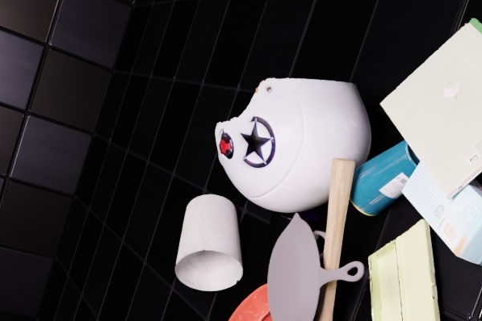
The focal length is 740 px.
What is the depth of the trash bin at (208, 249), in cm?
151.3
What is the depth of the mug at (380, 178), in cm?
108.2
